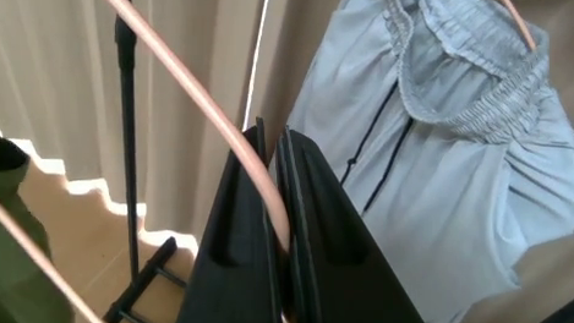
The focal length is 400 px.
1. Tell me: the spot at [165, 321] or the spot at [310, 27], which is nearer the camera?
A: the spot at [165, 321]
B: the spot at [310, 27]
B
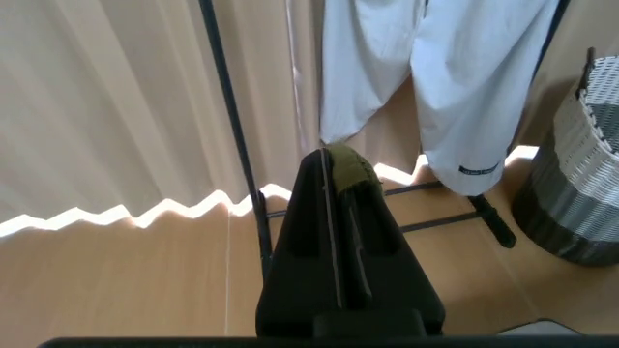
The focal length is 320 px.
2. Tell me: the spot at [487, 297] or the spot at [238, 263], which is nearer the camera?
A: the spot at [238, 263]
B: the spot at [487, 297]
B
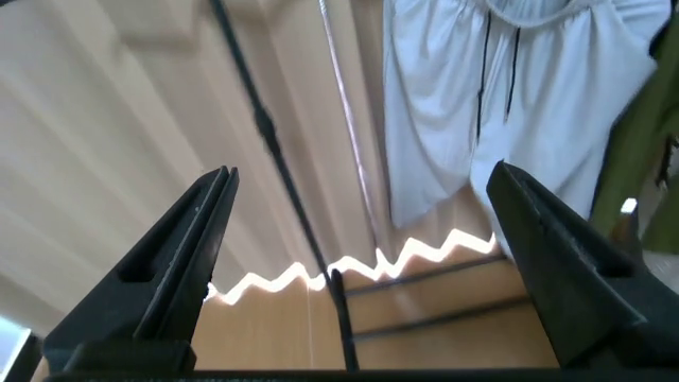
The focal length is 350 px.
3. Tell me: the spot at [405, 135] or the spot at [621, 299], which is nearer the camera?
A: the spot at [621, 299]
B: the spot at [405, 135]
A
